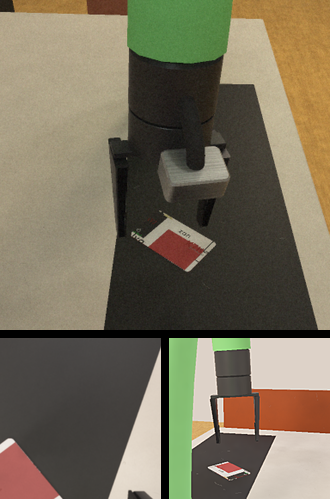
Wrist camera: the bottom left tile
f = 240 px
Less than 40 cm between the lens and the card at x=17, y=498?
Yes.
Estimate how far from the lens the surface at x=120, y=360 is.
16.6 cm.
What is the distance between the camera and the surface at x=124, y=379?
16.9 cm.
